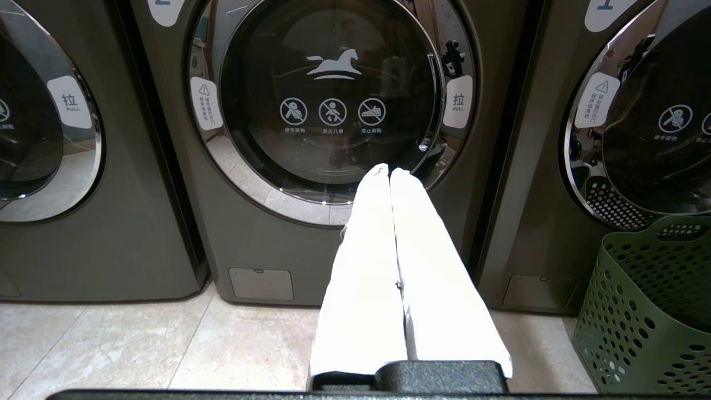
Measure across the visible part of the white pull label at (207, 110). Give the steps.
Real size ≈ 9.3 cm
Edge pixels: (201, 77), (211, 129)
Apparent size = √((211 - 201)² + (129 - 77)²) = 53 px
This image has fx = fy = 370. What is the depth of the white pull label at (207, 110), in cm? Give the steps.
Depth = focal length · real size / apparent size = 370 · 9.3 / 53 = 64.9 cm
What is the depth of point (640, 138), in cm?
67.8
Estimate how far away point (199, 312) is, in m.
0.97
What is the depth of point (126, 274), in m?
0.93
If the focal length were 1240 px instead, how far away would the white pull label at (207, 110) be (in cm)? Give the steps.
Depth = focal length · real size / apparent size = 1240 · 9.3 / 53 = 217.6 cm
